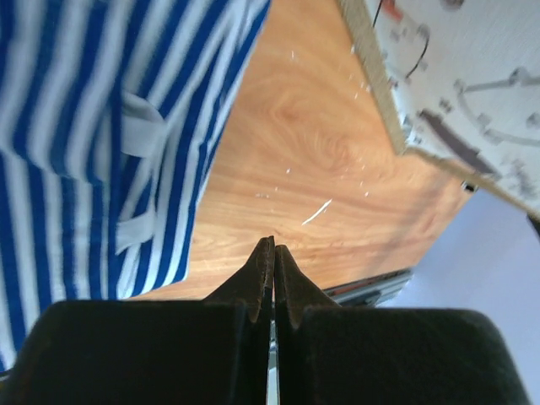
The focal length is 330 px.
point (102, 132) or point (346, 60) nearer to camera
Point (102, 132), it seems.
